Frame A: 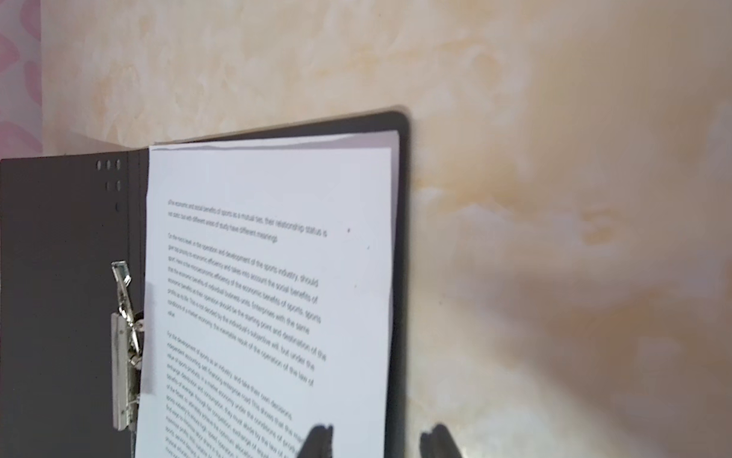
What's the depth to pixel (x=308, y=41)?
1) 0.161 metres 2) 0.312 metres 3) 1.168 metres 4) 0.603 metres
1)
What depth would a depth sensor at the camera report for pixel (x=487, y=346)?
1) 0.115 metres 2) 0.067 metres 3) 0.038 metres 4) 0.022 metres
1)
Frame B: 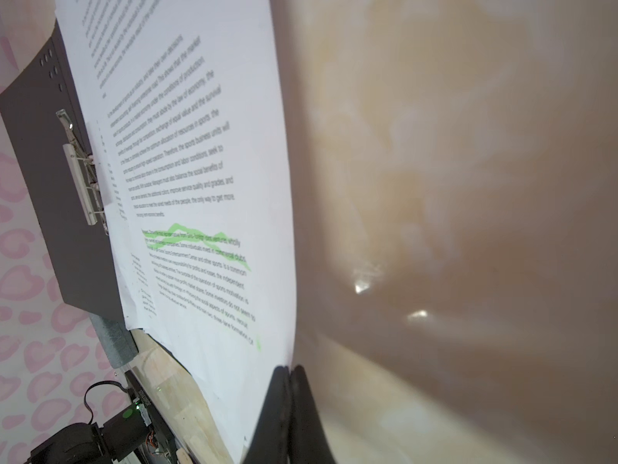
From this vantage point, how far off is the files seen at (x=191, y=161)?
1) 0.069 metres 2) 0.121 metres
2)
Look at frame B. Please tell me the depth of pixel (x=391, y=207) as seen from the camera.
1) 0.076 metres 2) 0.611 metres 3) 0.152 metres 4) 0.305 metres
1)
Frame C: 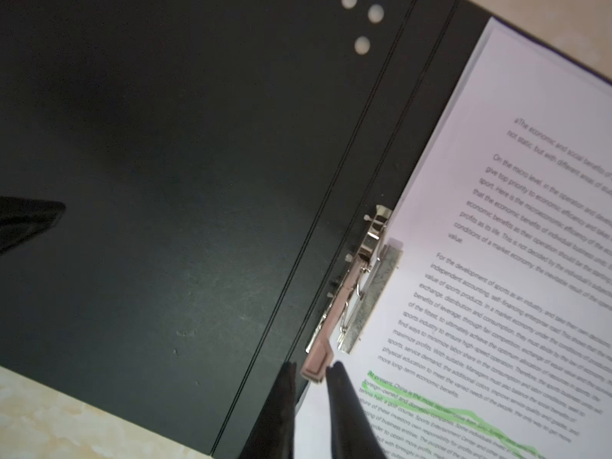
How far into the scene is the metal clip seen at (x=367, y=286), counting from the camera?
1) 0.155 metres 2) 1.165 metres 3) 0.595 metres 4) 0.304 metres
1)
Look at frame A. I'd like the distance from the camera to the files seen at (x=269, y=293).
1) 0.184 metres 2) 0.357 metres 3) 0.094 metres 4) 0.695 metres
1)
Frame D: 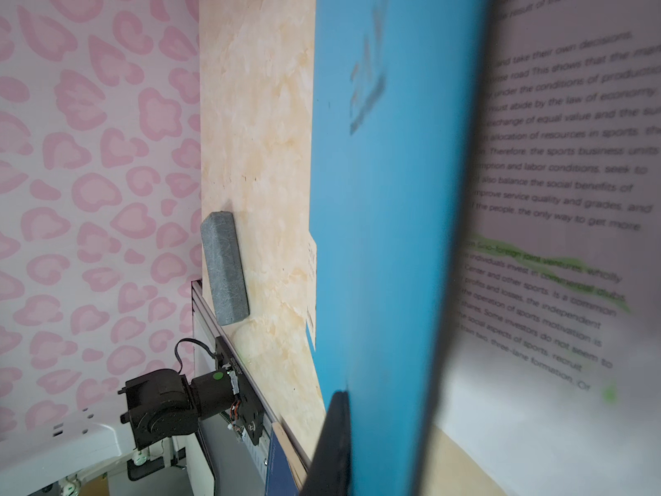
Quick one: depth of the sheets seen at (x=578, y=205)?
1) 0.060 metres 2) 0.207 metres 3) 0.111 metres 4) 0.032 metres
3)
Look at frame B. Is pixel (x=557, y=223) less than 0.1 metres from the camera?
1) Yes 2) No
1)
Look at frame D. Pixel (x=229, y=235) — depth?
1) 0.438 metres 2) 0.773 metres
1)
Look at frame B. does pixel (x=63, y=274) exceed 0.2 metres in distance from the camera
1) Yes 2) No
1)
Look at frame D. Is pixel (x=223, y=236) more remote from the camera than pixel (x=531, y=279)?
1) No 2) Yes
2)
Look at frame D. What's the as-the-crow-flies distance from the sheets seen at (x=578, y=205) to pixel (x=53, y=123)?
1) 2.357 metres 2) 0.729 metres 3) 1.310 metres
2)
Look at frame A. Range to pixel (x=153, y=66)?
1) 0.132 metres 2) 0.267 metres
2)
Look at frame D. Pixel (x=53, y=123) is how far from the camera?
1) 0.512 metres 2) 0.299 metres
1)
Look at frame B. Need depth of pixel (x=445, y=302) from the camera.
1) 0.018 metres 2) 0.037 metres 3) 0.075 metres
3)
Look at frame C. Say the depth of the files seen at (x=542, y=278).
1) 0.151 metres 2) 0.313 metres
1)
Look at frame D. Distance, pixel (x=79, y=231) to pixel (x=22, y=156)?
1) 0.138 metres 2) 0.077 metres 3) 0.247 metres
1)
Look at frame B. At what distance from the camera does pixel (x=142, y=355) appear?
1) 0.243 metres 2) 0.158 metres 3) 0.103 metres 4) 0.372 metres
4)
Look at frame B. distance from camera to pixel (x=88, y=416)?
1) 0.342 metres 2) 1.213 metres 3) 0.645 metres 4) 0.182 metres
3)
